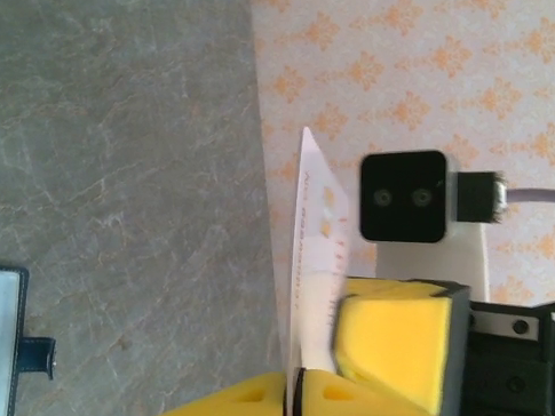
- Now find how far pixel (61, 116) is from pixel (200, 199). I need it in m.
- Around 0.199 m, point to point.
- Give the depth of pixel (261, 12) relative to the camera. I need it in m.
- It's roughly 0.744 m from the lens.
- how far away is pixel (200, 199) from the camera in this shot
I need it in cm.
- Pixel (200, 199) sits about 49.9 cm away.
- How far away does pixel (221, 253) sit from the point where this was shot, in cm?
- It's roughly 53.3 cm from the lens.
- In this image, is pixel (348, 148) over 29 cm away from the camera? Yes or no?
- Yes
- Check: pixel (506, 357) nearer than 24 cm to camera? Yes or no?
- Yes
